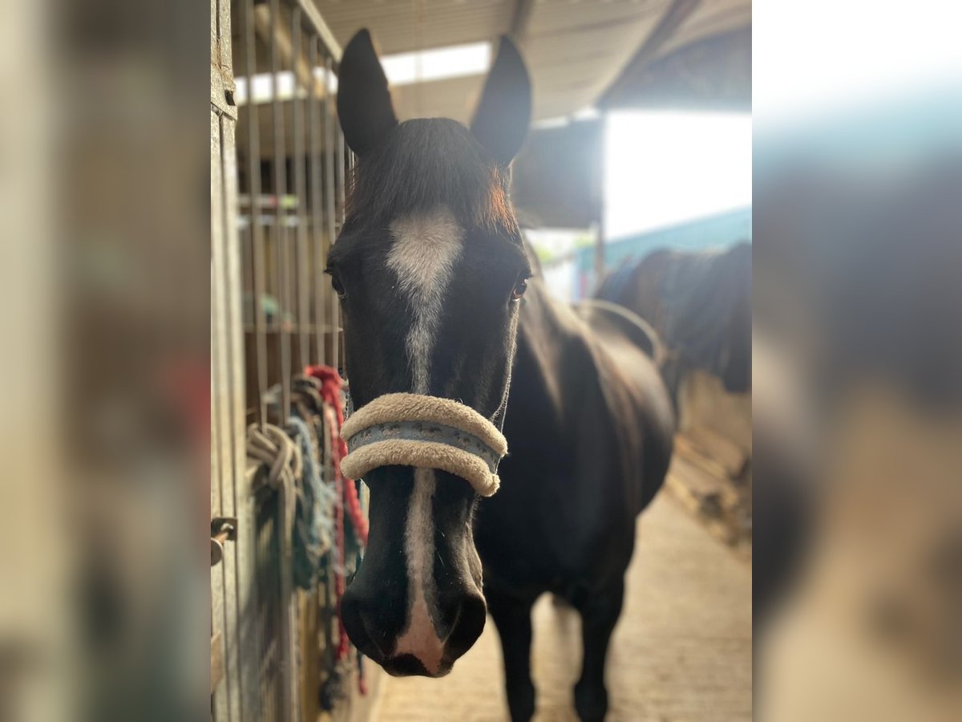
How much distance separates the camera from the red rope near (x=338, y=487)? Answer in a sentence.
Relative to the camera, the red rope near (x=338, y=487) sits at a depth of 108.0 centimeters.

